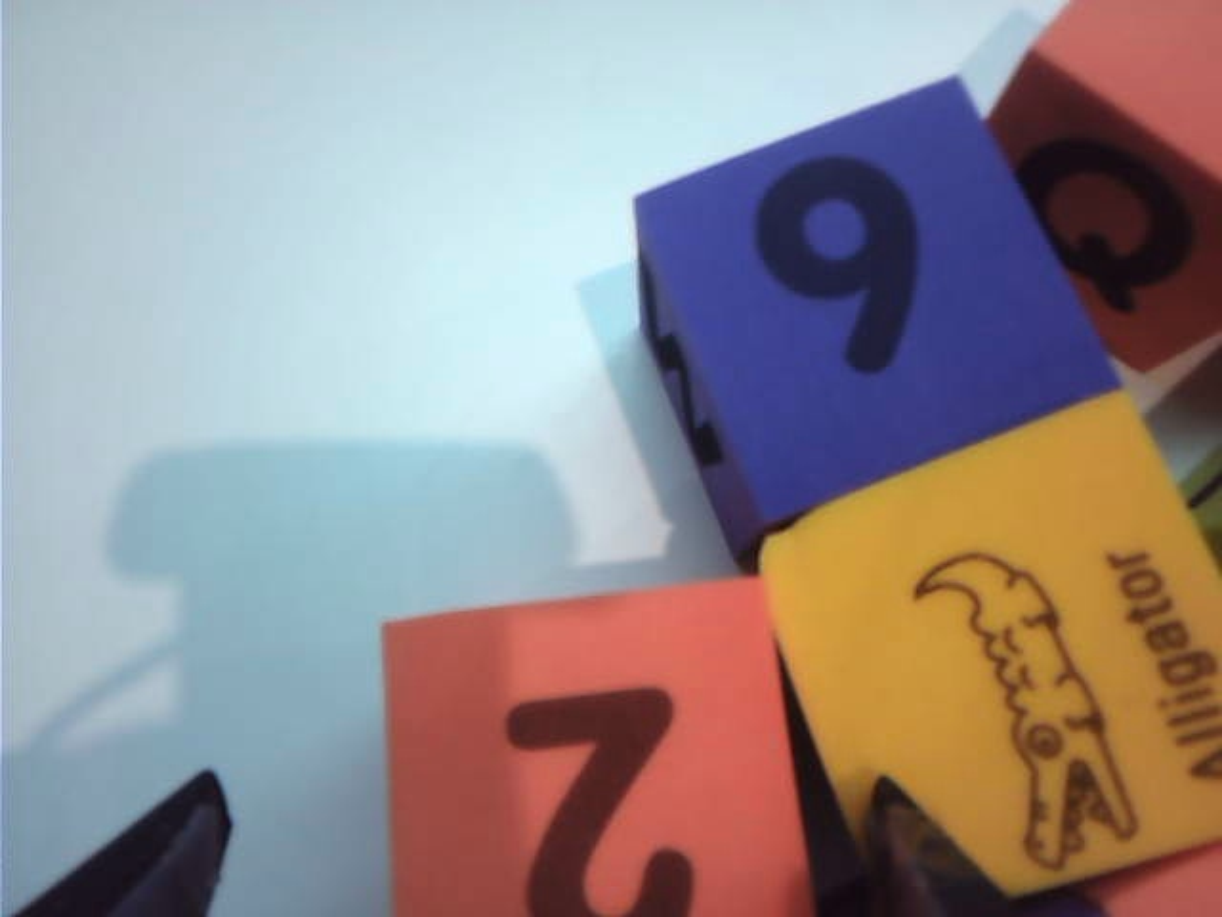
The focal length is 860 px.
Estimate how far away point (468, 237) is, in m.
0.177
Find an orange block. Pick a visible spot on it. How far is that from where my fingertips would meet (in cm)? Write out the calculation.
Where the fingertips would meet: pixel (542, 808), depth ≈ 9.5 cm
Orange block: pixel (592, 765), depth ≈ 10.6 cm
Ahead = object depth - fingertip depth = 10.6 - 9.5 = 1.1 cm
Right of the fingertips ≈ 0.5 cm
Down from the fingertips ≈ -0.1 cm
Distance = √(ahead² + right² + down²) = √(1.1² + 0.5² + (-0.1)²) = 1.2 cm
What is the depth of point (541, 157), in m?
0.180
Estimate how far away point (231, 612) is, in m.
0.163
